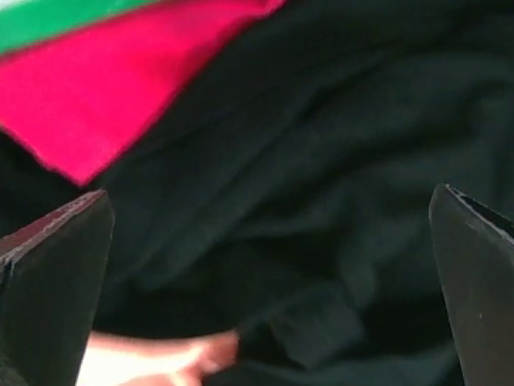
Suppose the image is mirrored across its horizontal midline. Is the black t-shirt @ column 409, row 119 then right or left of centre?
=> right
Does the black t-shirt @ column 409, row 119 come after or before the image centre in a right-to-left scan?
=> before
